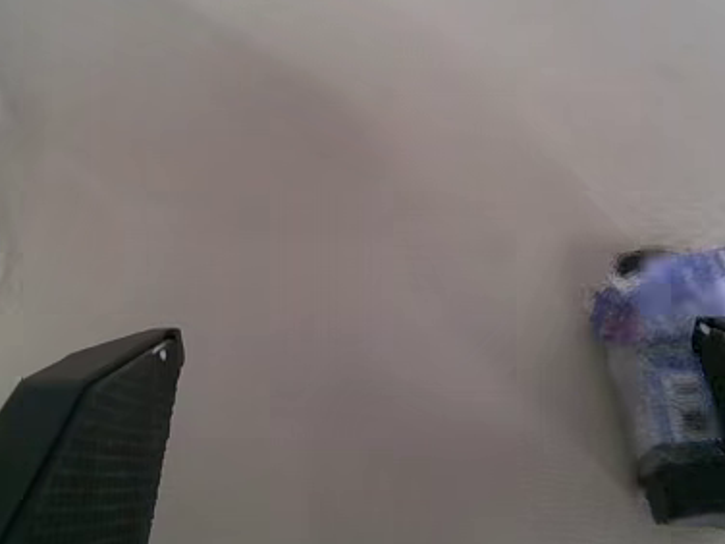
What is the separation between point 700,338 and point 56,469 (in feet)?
0.283

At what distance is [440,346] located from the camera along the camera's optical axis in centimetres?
12.8

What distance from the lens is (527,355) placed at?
0.419ft

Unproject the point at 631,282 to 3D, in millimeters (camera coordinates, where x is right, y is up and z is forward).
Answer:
(42, -2, 118)

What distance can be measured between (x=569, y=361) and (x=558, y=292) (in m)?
0.013

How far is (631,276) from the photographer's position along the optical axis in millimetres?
119

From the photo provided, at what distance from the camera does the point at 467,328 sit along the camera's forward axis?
13.0 cm

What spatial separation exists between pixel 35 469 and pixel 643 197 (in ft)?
0.381

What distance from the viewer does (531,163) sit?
0.483 feet

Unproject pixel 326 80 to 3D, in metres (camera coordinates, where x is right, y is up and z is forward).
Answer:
(-0.007, 0.040, 0.160)

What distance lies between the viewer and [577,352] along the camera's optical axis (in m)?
0.128

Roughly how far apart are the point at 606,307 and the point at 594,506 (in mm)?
32

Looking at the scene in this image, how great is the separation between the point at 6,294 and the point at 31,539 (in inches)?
3.26

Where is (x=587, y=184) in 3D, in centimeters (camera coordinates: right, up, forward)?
(4.3, 1.7, 14.4)

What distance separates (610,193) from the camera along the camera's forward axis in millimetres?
143

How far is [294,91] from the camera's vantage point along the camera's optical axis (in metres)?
0.159

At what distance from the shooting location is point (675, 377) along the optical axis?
4.33 inches
